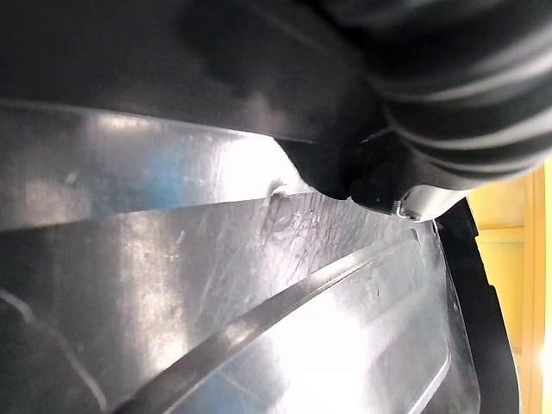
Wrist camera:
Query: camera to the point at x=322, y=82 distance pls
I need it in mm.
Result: 71
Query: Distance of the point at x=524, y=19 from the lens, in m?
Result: 0.036
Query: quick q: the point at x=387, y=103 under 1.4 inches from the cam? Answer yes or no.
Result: no
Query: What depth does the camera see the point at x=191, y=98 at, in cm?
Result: 6.6
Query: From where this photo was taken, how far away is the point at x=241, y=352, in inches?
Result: 3.3
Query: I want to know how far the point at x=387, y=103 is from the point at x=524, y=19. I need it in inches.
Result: 1.1
